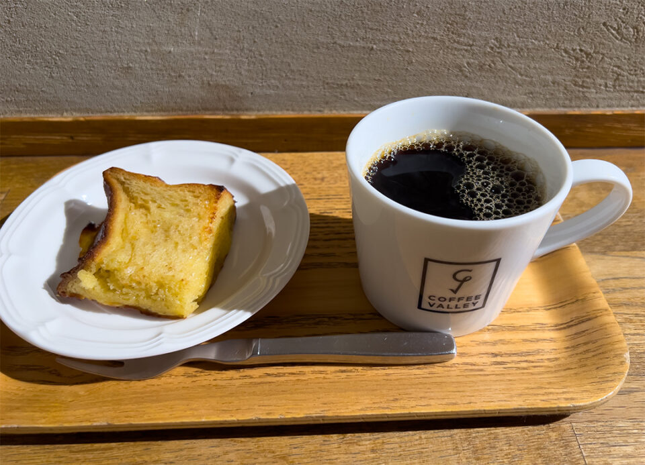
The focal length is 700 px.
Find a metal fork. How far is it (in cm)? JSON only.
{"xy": [287, 353], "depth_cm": 27.7}
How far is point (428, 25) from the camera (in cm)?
36.1
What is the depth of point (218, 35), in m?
0.363
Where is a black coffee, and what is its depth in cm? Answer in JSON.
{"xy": [456, 176], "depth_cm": 29.2}
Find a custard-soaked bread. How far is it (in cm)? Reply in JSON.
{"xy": [153, 245], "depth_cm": 29.7}
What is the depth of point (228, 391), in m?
0.276
